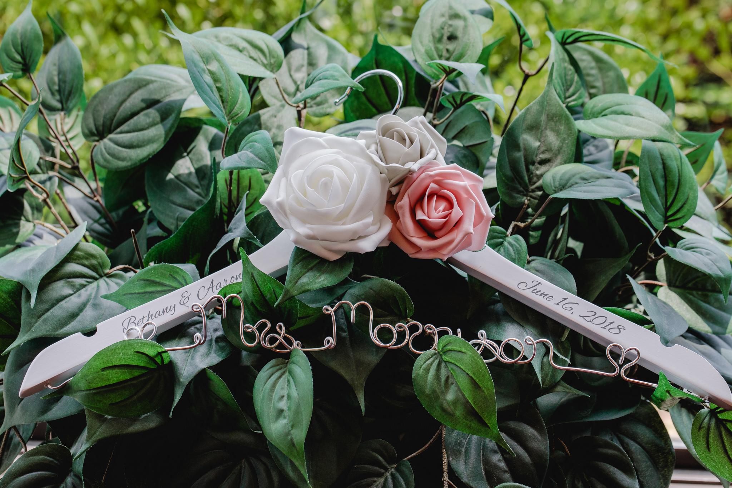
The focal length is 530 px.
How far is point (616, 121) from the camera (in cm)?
38.0
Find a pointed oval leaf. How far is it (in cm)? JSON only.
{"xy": [286, 404], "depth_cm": 28.7}
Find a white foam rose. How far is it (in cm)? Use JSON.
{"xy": [329, 195], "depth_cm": 27.8}
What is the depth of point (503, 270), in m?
0.325
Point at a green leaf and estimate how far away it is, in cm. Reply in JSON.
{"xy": [534, 148], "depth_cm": 38.2}
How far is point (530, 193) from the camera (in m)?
0.386
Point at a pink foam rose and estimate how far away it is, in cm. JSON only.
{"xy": [440, 212], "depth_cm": 29.1}
